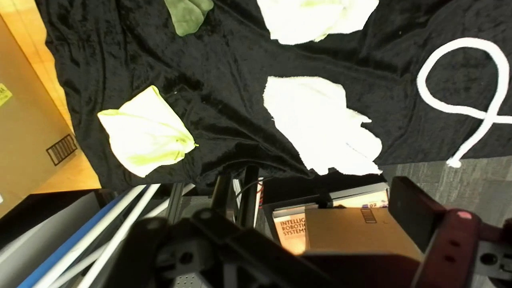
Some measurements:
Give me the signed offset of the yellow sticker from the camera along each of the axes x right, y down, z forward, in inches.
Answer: (-17.3, -3.5, 20.2)
